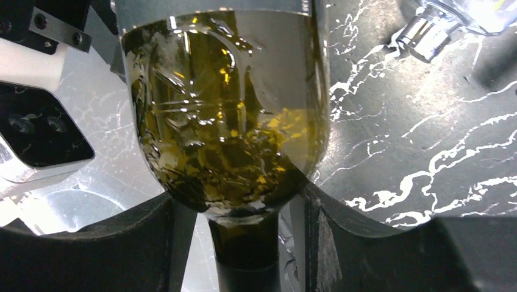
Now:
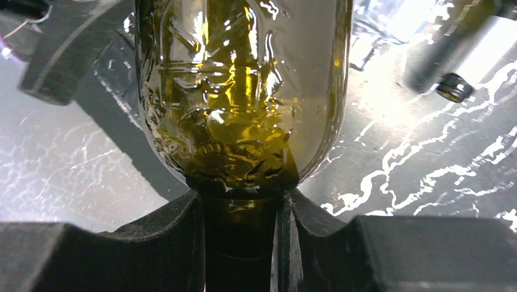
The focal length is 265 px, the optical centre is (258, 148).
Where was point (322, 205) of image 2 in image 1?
[354, 199]
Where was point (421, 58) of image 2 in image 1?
[502, 49]
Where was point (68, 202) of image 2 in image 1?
[102, 164]
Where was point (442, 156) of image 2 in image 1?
[502, 164]
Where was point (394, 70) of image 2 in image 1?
[463, 62]
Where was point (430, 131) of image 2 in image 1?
[492, 135]
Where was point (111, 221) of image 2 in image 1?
[141, 187]
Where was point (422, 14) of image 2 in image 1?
out of view
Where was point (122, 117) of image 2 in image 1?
hidden
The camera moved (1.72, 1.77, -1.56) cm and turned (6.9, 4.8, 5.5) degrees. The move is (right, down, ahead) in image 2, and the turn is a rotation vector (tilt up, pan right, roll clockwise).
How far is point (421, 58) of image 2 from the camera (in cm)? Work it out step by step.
Same point in image 1: (502, 49)
Lens distortion: small
Without the rotation = (502, 49) rotated by (-6.9, -4.8, -5.5) degrees = (448, 70)
Shift in x = 448 - 421 = 27 px
Pixels from centre = 448 - 258 = 190 px
Depth = (focal length * move right - pixels from centre * move ahead) / shift = (265 * 1.72 - 190 * (-1.56)) / 27 = (455.8 - (-296.4)) / 27 = 752.2 / 27 = 27.9 cm
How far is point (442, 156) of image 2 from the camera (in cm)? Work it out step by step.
Same point in image 1: (502, 164)
Lens distortion: small
Without the rotation = (502, 164) rotated by (-6.9, -4.8, -5.5) degrees = (468, 173)
Shift in x = 468 - 442 = 26 px
Pixels from centre = 468 - 258 = 210 px
Depth = (focal length * move right - pixels from centre * move ahead) / shift = (265 * 1.72 - 210 * (-1.56)) / 26 = (455.8 - (-327.6)) / 26 = 783.4 / 26 = 30.1 cm
